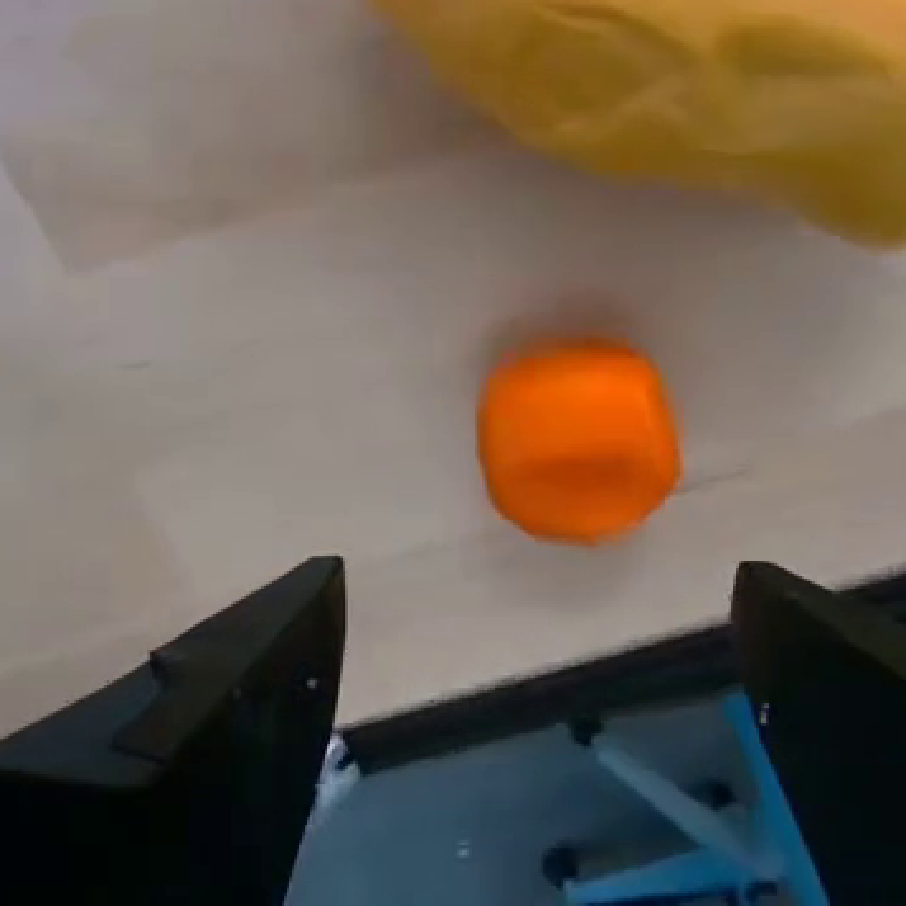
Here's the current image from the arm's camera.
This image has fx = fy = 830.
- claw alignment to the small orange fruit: 1.0 cm right, then 0.3 cm up
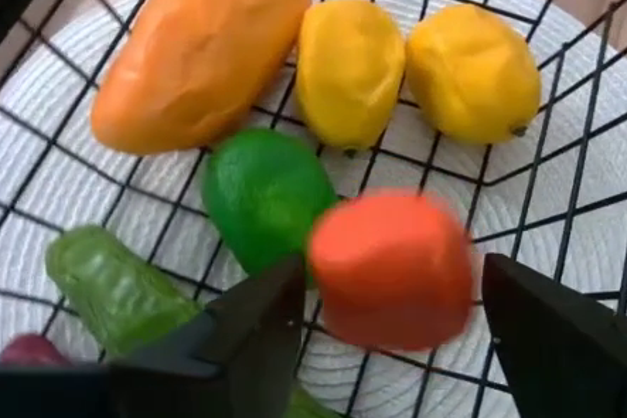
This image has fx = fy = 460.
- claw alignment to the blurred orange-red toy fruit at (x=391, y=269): 0.4 cm left, then 0.8 cm up
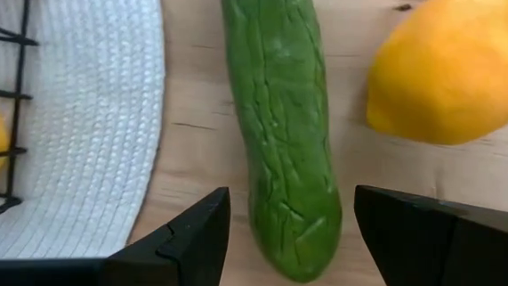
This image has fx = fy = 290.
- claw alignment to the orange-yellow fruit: 4.5 cm right, then 5.0 cm up
